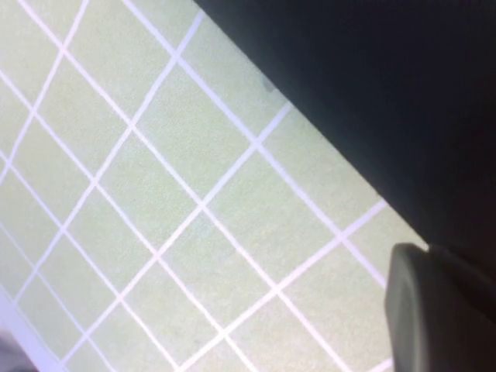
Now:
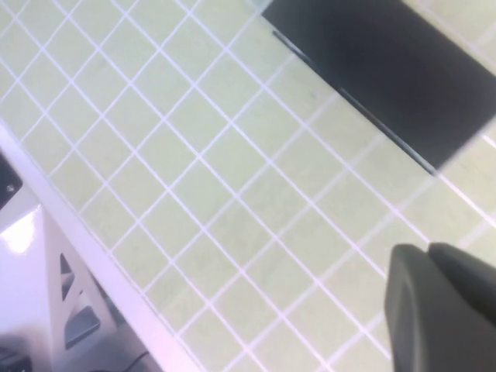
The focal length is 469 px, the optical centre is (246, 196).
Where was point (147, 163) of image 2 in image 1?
[26, 182]
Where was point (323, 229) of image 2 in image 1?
[300, 340]
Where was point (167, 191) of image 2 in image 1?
[60, 231]
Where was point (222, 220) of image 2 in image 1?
[141, 289]
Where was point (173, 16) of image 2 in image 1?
out of view
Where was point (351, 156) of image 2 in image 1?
[350, 221]
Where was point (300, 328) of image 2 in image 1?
out of view
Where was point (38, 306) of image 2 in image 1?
out of view
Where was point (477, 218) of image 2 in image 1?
out of view
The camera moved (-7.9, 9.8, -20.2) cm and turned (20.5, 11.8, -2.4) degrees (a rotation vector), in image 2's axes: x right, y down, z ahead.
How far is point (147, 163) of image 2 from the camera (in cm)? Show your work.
Same point in image 1: (26, 182)
Lens distortion: small
Corrected for the turn = (26, 182) rotated by (-20.5, -11.8, 2.4) degrees = (-128, 353)
Disparity in x = -128 − 147 = -275 px
Pixels from centre = -128 − 246 = -374 px
Depth = (focal length × move right − pixels from centre × move ahead) ÷ disparity = (469 × (-7.9) − (-374) × (-20.2)) ÷ (-275) = (-3705.1 − 7554.8) ÷ (-275) = -11259.9 ÷ (-275) = 40.9 cm
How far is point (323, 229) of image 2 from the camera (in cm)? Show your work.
Same point in image 1: (300, 340)
Lens distortion: small
Corrected for the turn = (300, 340) rotated by (-20.5, -11.8, 2.4) degrees = (192, 557)
Disparity in y = 557 − 229 = 328 px
Pixels from centre = 557 − 196 = 361 px
Depth = (focal length × move down − pixels from centre × move ahead) ÷ disparity = (469 × 9.8 − 361 × (-20.2)) ÷ 328 = (4596.2 − (-7292.2)) ÷ 328 = 11888.4 ÷ 328 = 36.2 cm
